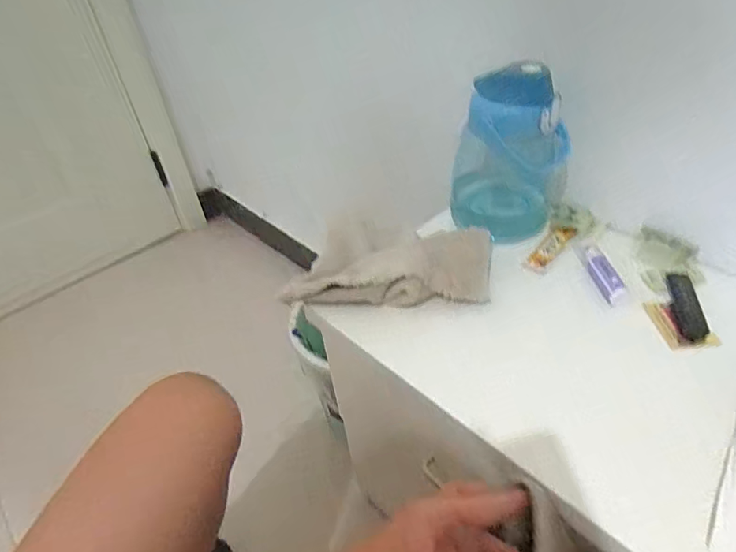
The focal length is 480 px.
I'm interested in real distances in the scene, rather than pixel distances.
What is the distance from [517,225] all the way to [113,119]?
3.645 feet

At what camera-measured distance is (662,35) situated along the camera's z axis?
0.474 m

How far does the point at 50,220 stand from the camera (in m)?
1.411

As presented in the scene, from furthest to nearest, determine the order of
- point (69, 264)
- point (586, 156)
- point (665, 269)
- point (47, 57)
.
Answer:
point (69, 264)
point (47, 57)
point (586, 156)
point (665, 269)

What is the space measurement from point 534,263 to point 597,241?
86 millimetres

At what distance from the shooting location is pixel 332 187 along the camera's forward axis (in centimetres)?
151.5

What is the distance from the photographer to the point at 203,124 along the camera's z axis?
4.286ft

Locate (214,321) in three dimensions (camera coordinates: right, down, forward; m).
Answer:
(-0.430, 0.127, 1.369)

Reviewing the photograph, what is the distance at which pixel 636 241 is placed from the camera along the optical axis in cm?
54.0

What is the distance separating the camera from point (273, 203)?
1.590 metres

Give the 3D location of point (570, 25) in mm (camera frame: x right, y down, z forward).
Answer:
(204, -251, 467)

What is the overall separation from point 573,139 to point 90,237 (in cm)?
142.5

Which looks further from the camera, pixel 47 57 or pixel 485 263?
pixel 47 57

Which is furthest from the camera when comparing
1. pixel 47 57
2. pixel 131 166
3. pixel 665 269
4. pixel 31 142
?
pixel 131 166

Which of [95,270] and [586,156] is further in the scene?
[95,270]

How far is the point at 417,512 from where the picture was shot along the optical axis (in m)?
0.302

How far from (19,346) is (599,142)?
1380 mm

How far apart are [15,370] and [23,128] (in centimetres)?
59.8

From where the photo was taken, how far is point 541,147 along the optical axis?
524mm

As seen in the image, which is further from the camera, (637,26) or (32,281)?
(32,281)

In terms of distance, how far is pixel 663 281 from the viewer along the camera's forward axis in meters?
0.501

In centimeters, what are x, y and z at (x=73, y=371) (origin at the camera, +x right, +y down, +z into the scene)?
(-76.7, 24.9, 129.4)

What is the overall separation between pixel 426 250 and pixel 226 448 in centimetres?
27.9
